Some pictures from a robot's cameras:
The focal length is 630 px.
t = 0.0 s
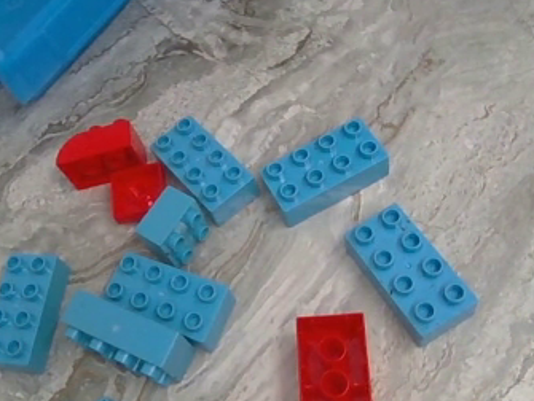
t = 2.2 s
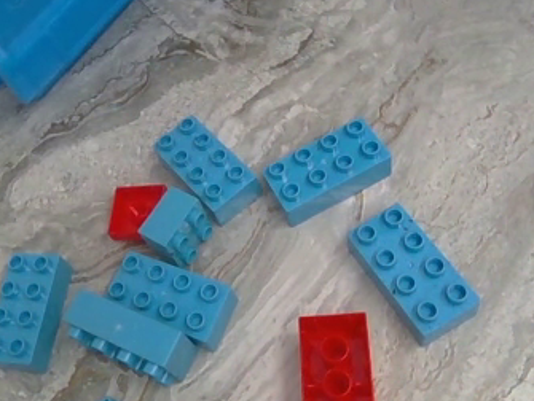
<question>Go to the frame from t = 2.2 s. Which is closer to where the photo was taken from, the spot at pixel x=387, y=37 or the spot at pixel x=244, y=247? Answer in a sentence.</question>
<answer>Between the spot at pixel x=387, y=37 and the spot at pixel x=244, y=247, the one more in the foreground is the spot at pixel x=244, y=247.</answer>
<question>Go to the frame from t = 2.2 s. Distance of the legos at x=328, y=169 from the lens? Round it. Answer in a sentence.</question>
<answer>In camera coordinates, the legos at x=328, y=169 has a depth of 0.34 m.</answer>
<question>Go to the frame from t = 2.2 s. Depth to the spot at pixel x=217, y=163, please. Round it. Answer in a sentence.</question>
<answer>Measured from the camera, the spot at pixel x=217, y=163 is 0.35 m away.</answer>
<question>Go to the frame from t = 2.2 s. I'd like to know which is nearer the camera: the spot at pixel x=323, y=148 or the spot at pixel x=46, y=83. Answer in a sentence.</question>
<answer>Between the spot at pixel x=323, y=148 and the spot at pixel x=46, y=83, the one closer to the camera is the spot at pixel x=323, y=148.</answer>
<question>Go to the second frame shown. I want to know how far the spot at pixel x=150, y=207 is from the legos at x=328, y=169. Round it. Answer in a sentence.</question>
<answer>From the spot at pixel x=150, y=207 to the legos at x=328, y=169 it is 0.10 m.</answer>
